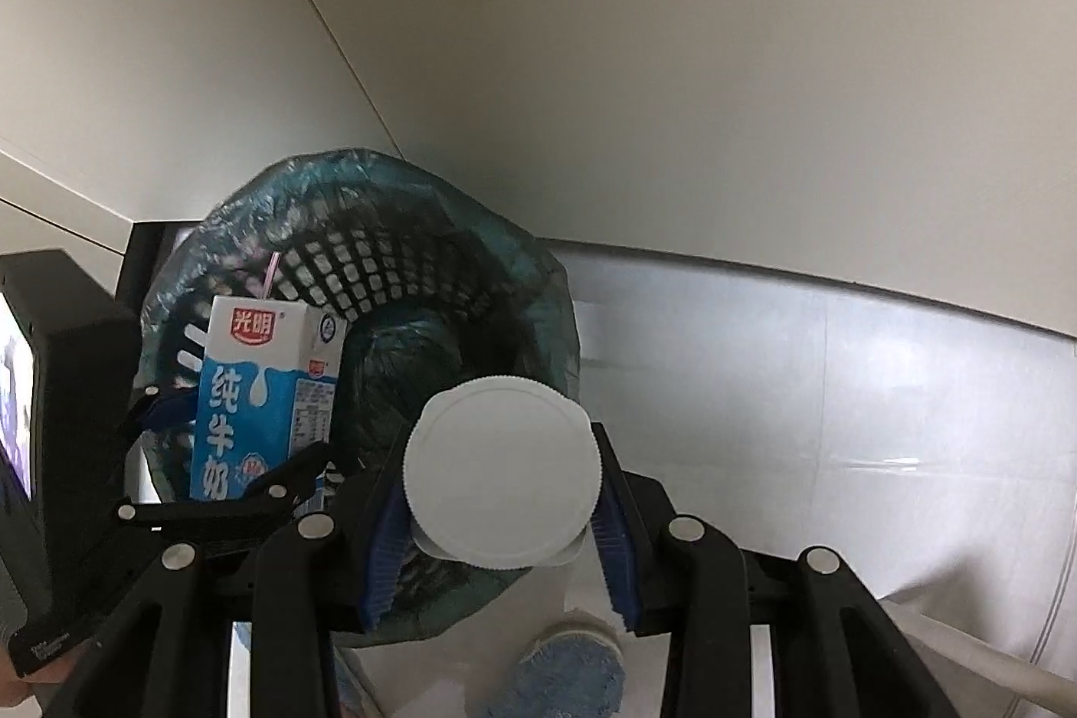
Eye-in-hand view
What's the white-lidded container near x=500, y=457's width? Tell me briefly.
Close to 3.7 cm.
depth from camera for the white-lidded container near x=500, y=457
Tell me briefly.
Close to 8.5 cm.
